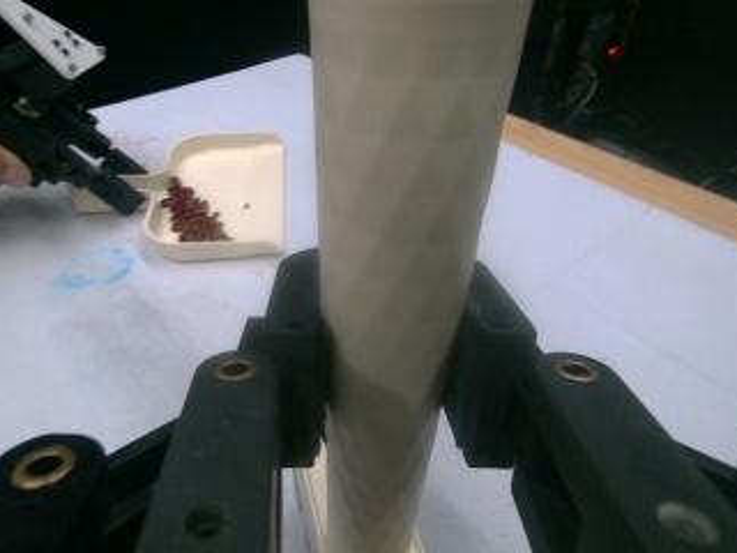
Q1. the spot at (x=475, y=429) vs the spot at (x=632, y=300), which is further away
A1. That's the spot at (x=632, y=300).

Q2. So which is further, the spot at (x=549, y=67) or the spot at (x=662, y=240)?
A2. I think the spot at (x=549, y=67).

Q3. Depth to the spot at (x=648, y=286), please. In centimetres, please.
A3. Looks like 35.4 centimetres.

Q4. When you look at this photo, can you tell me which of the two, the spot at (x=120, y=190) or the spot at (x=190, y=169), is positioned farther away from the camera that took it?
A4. The spot at (x=190, y=169) lies farther out.

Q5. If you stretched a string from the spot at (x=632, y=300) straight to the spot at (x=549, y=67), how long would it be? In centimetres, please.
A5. That's roughly 155.0 centimetres.

